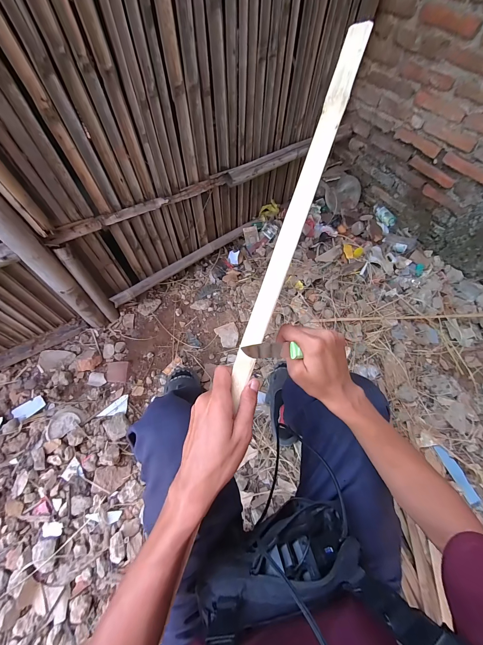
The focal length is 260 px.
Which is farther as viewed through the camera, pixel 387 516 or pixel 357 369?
pixel 357 369

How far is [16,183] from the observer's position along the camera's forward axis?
0.640 metres

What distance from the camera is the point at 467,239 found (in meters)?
1.214

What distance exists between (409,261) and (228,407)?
1.414m

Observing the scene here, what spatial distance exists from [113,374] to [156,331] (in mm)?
244

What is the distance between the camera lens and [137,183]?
0.869m

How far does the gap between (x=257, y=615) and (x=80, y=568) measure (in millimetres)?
744

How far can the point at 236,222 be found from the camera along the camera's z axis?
1.326 metres

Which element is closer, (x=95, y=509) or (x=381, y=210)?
(x=95, y=509)

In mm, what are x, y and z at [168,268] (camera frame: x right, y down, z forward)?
(-333, -248, 1164)

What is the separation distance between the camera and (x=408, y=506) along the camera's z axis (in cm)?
36.8

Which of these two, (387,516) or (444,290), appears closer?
(387,516)

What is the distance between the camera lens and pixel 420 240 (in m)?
1.374

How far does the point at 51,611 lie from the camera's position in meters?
0.701

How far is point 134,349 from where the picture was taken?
109.4 centimetres

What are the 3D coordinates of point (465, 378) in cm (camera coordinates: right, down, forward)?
(93.3, 23.2, 106.2)

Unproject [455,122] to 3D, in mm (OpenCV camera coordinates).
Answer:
(880, -823, 1050)

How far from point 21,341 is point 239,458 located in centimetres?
120.3

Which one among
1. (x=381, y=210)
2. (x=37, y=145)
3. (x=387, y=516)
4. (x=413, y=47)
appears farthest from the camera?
(x=381, y=210)

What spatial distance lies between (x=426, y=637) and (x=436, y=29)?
1.699 m

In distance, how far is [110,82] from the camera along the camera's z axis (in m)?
0.656

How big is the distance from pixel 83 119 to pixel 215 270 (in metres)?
0.738

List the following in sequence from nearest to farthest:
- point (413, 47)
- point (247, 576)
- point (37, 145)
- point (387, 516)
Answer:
1. point (247, 576)
2. point (387, 516)
3. point (37, 145)
4. point (413, 47)
